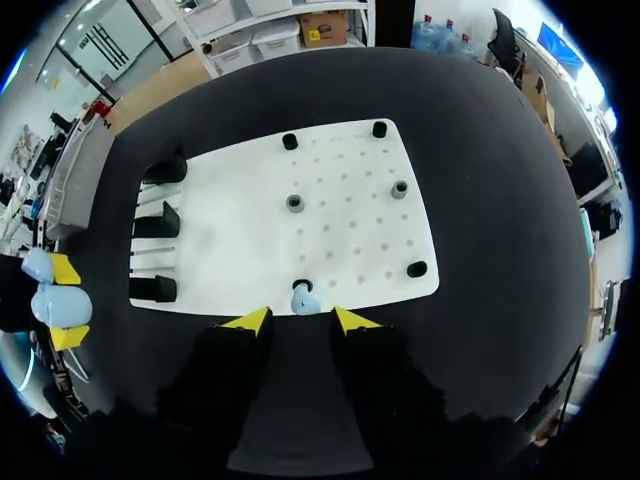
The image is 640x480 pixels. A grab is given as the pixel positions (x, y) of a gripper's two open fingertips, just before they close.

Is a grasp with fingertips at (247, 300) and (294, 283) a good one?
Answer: No

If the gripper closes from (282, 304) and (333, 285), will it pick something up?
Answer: Yes

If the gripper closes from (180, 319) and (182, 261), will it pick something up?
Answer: Yes

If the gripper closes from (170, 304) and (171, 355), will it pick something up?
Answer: No

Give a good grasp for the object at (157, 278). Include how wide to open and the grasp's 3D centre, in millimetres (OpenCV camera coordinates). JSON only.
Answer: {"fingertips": [[175, 326], [181, 252]], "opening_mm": 67, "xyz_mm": [-112, 49, 151]}

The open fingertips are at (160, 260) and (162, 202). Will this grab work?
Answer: Yes

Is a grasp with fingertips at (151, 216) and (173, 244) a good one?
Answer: No

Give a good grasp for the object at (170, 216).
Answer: [[166, 259], [168, 199]]

